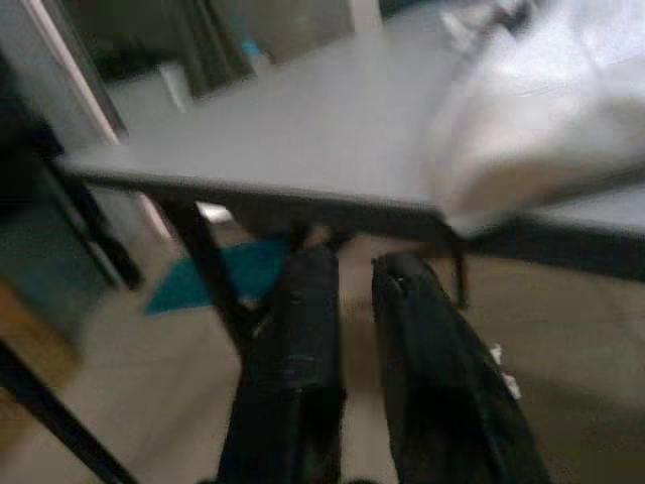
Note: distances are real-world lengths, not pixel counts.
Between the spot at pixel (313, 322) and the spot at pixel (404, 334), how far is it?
I'd say 1.5 cm.
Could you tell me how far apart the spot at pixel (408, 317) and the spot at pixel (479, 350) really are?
They're about 1.2 cm apart.
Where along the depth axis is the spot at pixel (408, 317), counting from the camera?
Close to 6.9 cm.
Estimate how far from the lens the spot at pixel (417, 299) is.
It's roughly 7.3 cm from the lens.
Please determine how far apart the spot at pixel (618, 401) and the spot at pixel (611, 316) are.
Around 21.2 cm.
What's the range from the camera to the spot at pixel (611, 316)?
Depth: 91.3 cm.
